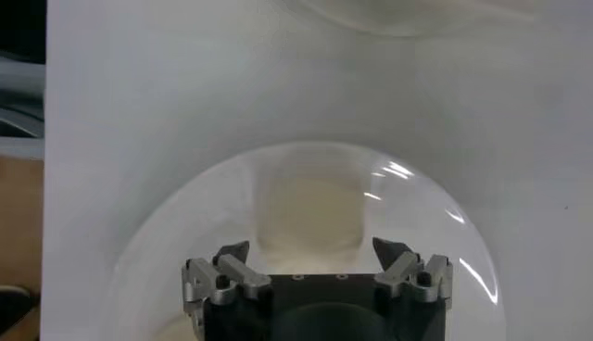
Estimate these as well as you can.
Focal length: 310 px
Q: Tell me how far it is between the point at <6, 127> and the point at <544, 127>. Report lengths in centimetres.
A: about 96.9 centimeters
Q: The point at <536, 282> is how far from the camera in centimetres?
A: about 27.4 centimeters
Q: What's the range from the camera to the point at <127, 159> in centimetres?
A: about 23.6 centimeters
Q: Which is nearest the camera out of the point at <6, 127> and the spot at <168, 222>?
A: the spot at <168, 222>
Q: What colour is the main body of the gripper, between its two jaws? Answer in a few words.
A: It is black.
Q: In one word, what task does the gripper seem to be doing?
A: Grasping
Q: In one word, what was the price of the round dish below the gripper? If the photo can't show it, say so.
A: Unknown
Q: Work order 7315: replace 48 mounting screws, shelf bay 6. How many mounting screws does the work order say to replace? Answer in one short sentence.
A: The work order says to replace 48 mounting screws.
